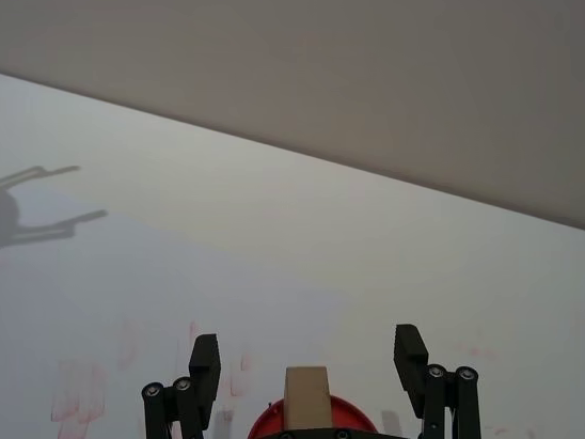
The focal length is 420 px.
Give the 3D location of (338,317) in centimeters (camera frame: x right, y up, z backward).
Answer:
(3.0, -6.3, -26.6)

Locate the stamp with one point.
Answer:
[306,392]

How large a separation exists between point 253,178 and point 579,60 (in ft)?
0.914

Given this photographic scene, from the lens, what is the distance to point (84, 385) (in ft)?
0.709

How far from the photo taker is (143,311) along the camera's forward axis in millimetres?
260

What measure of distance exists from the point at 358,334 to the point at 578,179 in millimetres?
252

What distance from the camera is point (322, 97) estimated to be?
1.364 ft

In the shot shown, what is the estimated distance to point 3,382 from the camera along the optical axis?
21.4 cm

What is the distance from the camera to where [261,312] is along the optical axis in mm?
265

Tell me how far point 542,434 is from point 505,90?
25.7 centimetres

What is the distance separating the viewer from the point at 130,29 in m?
0.471

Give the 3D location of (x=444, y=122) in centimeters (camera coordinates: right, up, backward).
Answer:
(13.7, 8.7, -37.8)

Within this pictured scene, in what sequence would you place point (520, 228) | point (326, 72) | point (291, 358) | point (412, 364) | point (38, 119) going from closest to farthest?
point (412, 364) → point (291, 358) → point (520, 228) → point (326, 72) → point (38, 119)

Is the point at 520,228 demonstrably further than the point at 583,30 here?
Yes

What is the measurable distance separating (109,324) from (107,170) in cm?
19.5

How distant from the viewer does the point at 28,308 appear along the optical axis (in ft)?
0.838

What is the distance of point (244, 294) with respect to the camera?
27.8cm

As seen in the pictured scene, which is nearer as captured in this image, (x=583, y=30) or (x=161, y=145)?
(x=583, y=30)
